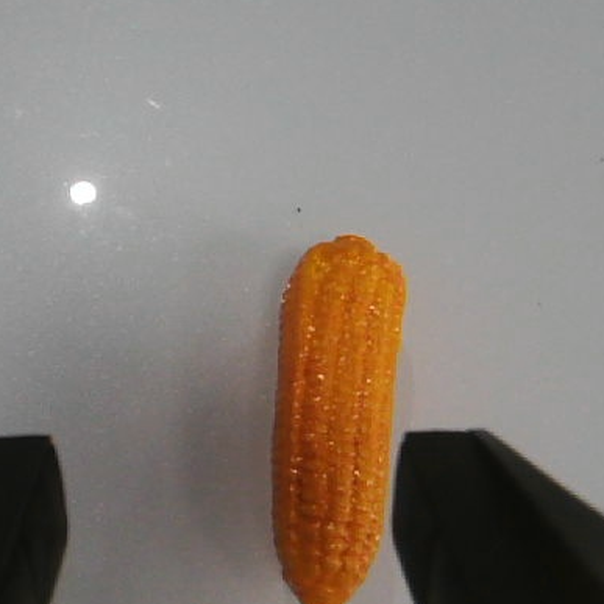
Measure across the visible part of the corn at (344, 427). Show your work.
Actual span ≈ 4.2 cm
Endpoints: (275, 422), (393, 432)
Span in pixels = √((393 - 275)² + (432 - 422)²) = 118 px
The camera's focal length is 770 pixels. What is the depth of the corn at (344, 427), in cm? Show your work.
Distance = focal length × actual span / span in pixels = 770 × 4.2 / 118 = 27.4 cm
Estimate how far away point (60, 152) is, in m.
0.360
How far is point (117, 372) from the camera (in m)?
0.316
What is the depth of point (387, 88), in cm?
37.7
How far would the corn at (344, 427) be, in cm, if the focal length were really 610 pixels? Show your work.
Distance = focal length × actual span / span in pixels = 610 × 4.2 / 118 = 21.7 cm
